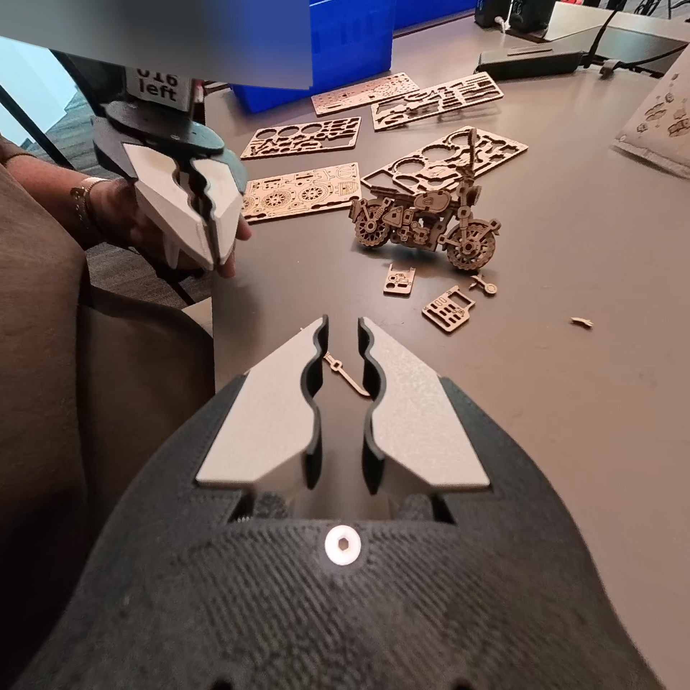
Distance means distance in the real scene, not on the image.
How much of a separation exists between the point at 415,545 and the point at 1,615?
17.2 cm

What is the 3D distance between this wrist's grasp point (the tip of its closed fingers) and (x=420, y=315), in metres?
0.09

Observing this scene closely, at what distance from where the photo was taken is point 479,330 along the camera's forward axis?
0.669 feet

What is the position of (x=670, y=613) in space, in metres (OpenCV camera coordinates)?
(0.132, 0.109, 0.117)

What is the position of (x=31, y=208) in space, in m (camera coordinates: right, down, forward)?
(-0.215, -0.094, 0.199)

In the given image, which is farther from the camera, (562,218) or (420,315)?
(562,218)

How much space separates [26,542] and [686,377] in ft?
1.10

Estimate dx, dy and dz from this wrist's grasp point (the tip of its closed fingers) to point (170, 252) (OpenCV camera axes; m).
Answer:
(-0.114, -0.046, 0.036)

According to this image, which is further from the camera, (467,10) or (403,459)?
(467,10)

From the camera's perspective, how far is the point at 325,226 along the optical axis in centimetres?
29.9

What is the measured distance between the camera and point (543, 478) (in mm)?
65

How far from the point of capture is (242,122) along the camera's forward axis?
0.49m

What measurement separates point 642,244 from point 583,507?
8.30 inches

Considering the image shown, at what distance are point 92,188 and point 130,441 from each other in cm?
23.5

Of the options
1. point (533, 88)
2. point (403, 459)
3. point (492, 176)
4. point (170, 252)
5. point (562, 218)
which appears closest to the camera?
point (403, 459)

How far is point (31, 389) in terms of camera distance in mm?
136

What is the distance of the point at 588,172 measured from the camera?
0.28 meters

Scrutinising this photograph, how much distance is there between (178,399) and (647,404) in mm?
291

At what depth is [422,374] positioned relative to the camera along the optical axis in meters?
0.10

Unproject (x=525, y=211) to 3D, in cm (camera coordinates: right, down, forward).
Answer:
(16.6, -12.2, 26.5)

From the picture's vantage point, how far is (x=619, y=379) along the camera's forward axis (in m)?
0.17

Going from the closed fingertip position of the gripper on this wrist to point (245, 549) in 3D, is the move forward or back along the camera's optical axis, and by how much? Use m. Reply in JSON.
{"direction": "back", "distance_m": 0.104}

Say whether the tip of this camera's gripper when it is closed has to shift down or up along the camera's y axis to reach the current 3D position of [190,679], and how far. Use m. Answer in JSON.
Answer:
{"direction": "down", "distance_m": 0.057}

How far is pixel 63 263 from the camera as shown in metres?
0.19

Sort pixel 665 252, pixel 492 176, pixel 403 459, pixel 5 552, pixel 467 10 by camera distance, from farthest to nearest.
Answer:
pixel 467 10
pixel 492 176
pixel 665 252
pixel 5 552
pixel 403 459

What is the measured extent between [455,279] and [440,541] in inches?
8.48
